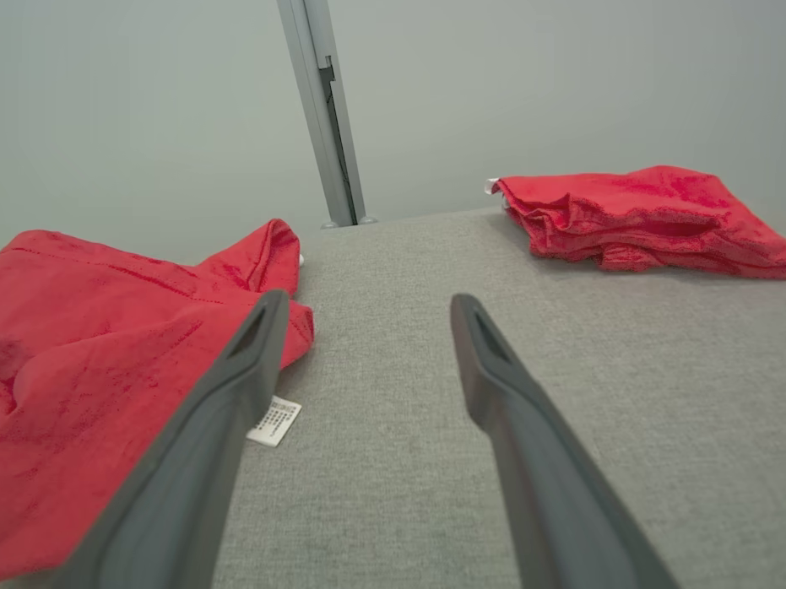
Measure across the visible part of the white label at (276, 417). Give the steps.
True size ≈ 2.4 cm
Edge pixels: (260, 443), (287, 401)
Size in pixels = √((287 − 260)² + (443 − 401)²) = 50 px
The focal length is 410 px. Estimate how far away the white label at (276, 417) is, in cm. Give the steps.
Depth = focal length × true size / size in pixels = 410 × 2.4 / 50 = 19.7 cm
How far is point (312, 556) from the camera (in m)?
0.156
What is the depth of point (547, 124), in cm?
60.4
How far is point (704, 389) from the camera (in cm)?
18.7
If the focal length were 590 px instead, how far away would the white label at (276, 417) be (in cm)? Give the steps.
Depth = focal length × true size / size in pixels = 590 × 2.4 / 50 = 28.3 cm
